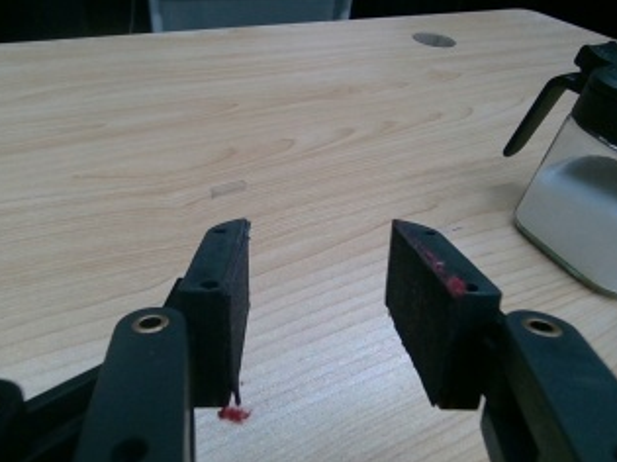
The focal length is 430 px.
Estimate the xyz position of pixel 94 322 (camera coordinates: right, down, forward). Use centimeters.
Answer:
(-8.8, 3.8, 16.8)

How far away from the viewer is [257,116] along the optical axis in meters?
0.31

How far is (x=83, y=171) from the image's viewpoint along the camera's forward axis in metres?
0.24

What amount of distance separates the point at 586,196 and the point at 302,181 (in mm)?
145

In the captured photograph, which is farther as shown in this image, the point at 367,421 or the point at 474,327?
the point at 367,421

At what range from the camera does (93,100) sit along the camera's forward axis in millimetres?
305

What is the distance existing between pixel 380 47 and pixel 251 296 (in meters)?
0.36

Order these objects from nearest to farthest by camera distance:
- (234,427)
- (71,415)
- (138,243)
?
1. (71,415)
2. (234,427)
3. (138,243)

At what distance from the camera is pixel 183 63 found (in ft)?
1.22

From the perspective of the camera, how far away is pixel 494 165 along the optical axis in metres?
0.30

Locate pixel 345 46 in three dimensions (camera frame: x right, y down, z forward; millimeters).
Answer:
(38, -193, 447)

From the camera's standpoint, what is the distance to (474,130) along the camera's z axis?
0.34 m

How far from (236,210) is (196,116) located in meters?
0.11

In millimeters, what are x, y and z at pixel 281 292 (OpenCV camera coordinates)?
(-13, 28, 193)

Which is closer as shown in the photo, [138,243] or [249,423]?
[249,423]

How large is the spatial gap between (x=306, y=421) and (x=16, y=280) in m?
0.14

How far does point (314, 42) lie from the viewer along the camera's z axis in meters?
0.45

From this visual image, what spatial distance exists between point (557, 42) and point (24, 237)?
1.979 ft

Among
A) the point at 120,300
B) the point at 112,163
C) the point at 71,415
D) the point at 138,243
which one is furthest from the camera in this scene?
the point at 112,163

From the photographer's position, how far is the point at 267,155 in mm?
276

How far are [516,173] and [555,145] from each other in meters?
0.07

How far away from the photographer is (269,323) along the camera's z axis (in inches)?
7.06
